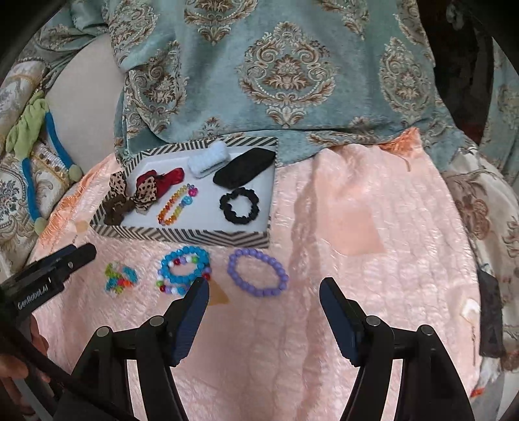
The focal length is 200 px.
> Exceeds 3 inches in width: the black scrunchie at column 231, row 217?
no
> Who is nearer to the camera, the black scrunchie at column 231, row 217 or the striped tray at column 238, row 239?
the striped tray
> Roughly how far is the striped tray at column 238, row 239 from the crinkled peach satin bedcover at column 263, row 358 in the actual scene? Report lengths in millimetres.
approx. 139 millimetres
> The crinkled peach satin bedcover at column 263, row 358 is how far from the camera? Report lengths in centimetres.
approx. 16.5 centimetres
